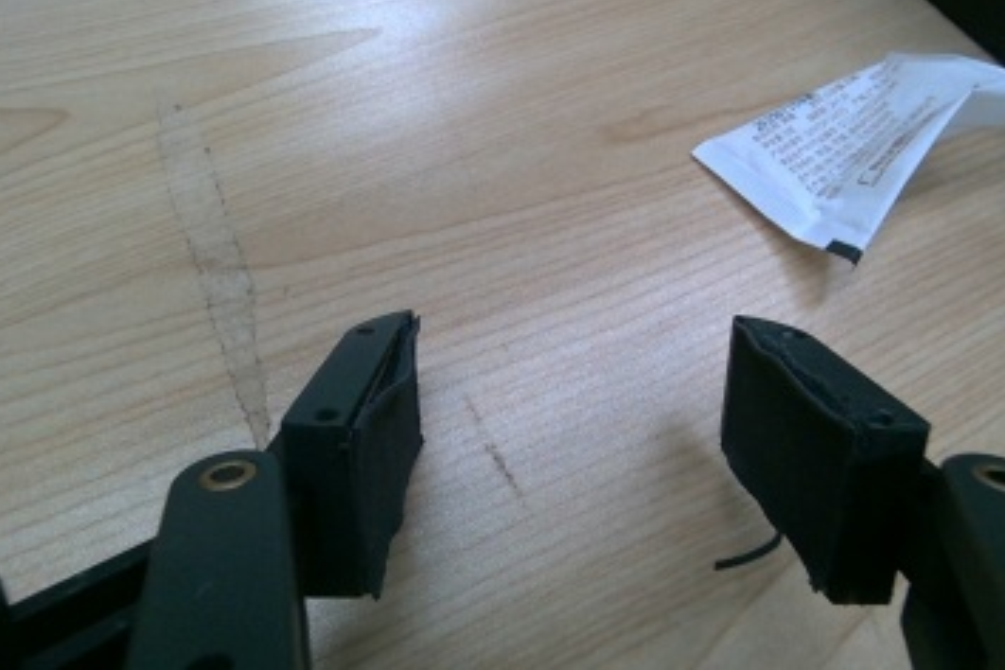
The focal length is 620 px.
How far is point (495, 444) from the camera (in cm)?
10.8
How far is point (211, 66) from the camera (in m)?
0.142
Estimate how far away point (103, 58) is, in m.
0.140
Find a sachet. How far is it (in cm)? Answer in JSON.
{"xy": [861, 140], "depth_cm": 13.9}
